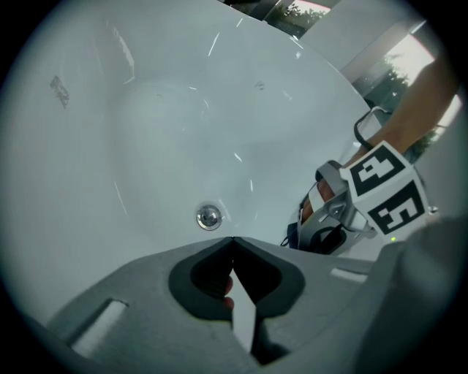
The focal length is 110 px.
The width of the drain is 7cm.
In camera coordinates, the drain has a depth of 29cm.
